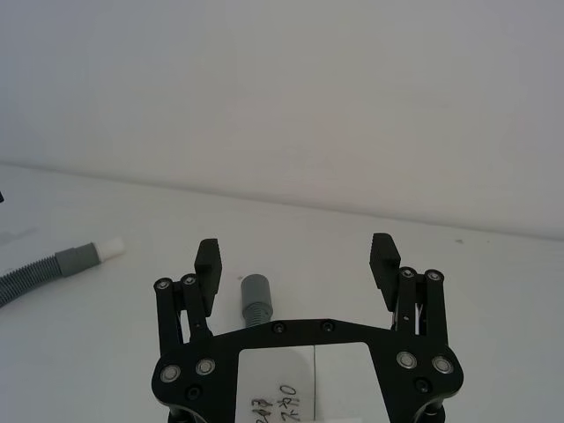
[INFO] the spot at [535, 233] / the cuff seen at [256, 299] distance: 0.39 m
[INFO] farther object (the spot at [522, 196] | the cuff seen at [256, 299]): the spot at [522, 196]
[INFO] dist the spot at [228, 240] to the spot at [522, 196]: 0.37 m
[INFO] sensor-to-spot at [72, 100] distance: 0.50 m
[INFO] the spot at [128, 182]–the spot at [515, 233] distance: 0.57 m
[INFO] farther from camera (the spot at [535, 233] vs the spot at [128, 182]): the spot at [128, 182]
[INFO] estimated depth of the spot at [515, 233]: 0.45 m
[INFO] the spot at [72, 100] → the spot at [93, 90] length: 0.04 m
